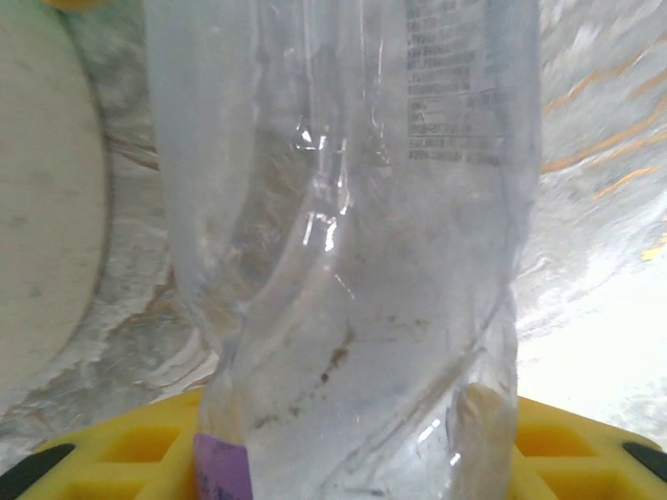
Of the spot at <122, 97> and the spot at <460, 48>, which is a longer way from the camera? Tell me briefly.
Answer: The spot at <122, 97> is the farther one.
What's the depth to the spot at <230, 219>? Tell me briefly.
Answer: Around 14.7 cm.
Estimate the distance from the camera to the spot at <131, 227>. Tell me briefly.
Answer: Roughly 16.6 cm from the viewpoint.
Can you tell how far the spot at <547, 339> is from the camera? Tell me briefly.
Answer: 12.7 cm from the camera.
